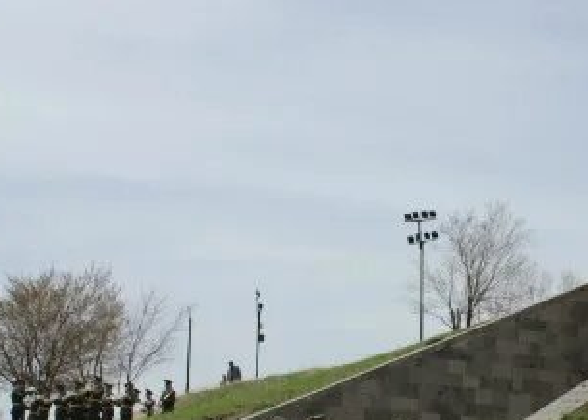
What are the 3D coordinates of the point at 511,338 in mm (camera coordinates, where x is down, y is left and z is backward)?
(2322, -3939, -21488)

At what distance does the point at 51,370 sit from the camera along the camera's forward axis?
49.7m

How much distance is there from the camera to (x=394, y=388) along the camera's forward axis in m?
20.7

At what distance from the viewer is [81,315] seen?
167 feet

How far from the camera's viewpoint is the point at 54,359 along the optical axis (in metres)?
50.0

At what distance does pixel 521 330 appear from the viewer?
848 inches

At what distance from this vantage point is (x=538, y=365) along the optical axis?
70.6ft

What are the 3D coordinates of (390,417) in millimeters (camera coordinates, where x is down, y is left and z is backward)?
(3616, -1681, -20635)

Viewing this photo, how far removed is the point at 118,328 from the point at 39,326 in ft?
11.8

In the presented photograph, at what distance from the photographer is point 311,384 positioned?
23996 millimetres

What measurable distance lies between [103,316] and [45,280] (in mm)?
3096

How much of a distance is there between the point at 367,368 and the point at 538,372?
317 cm

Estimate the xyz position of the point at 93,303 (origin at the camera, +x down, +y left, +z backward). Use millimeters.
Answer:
(4090, 8767, -51717)

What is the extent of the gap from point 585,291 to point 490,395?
2718 mm

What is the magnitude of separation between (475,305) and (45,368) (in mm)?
19554

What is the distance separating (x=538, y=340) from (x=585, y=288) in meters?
1.45

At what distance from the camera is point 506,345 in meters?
21.4

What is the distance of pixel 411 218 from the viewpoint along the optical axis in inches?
2015
